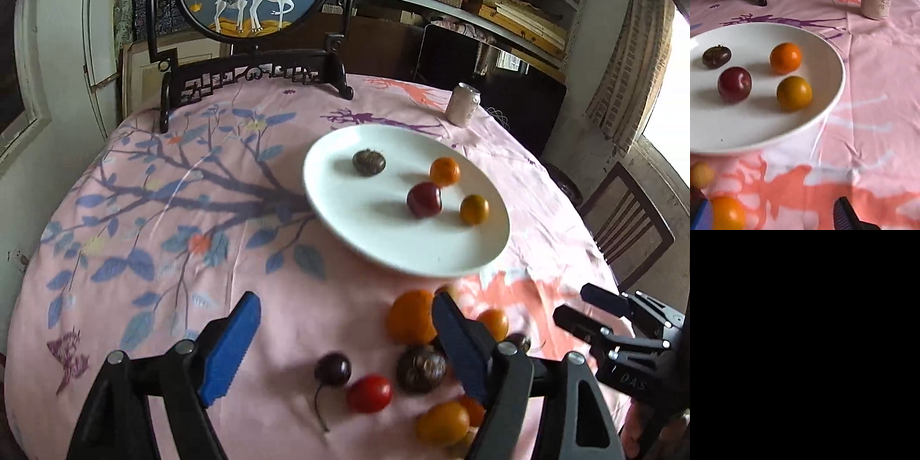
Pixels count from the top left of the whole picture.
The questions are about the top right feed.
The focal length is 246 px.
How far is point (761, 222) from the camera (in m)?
0.20
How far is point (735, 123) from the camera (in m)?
0.26
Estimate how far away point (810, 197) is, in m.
0.21
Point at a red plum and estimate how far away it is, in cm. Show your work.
Position in the image: (734, 84)
Opposite edges: (734, 67), (734, 103)
Span in the image = 103 - 67 = 36 px
True span: about 4.1 cm
Depth = focal length * true span / span in the image = 246 * 4.1 / 36 = 28.0 cm
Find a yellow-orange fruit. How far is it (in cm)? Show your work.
Position in the image: (794, 93)
Opposite edges: (777, 98), (811, 88)
Span in the image = sqrt((811 - 777)^2 + (98 - 88)^2) = 35 px
True span: about 3.7 cm
Depth = focal length * true span / span in the image = 246 * 3.7 / 35 = 26.0 cm
